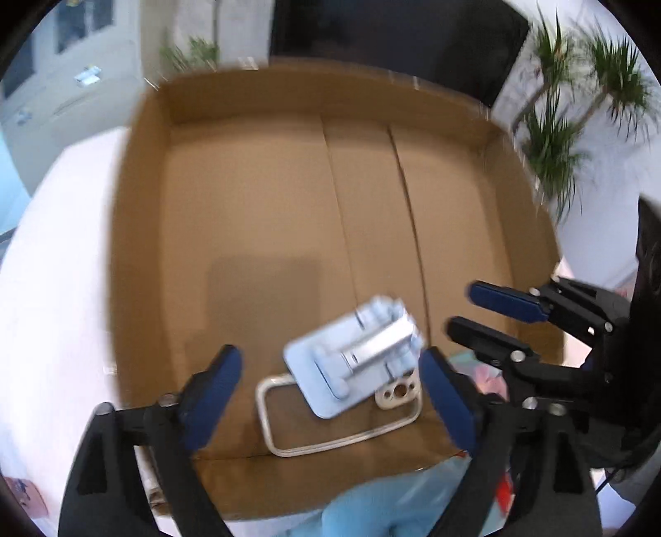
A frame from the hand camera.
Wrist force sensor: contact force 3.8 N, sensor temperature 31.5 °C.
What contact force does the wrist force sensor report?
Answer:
The reported contact force is 3.8 N.
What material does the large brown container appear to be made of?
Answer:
It appears to be made of cardboard.
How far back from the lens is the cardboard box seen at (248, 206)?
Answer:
7.8 inches
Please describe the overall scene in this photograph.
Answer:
An open cardboard box rests on a white surface and holds a pale blue and silver object with a light-coloured, frame-like loop. Black gripper fingers with dark blue pads reach in from the lower and right sides of the view. Green spiky-leaved plants and a large dark panel are visible in the background.
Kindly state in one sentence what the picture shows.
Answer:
The picture shows black gripper fingers with blue pads near an open brown box that contains a pale blue and silver object.
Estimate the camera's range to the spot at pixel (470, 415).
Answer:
2.6 inches
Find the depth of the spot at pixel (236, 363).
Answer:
4.1 inches
